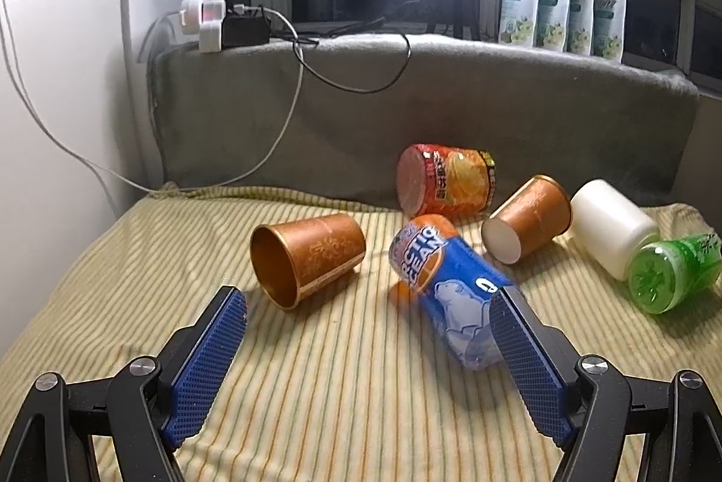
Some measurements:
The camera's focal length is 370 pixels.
Fingers open to 4 inches. Is the orange paper cup at 296,259 narrow enough for them?
A: Yes B: No
A
Measured against the white cup at 610,226, does the yellow striped cloth at 346,395 sit left or right in the frame?
A: right B: left
B
Left or right: which way does the orange paper cup at 296,259 travel to reach the white cup at 610,226 in this shot?
A: left B: right
B
If someone slid the yellow striped cloth at 346,395 over to the white cup at 610,226, would it travel up or down in the frame?
A: up B: down
A
Measured from the yellow striped cloth at 346,395, is the orange paper cup at 296,259 up or down in the camera frame?
A: down B: up
B
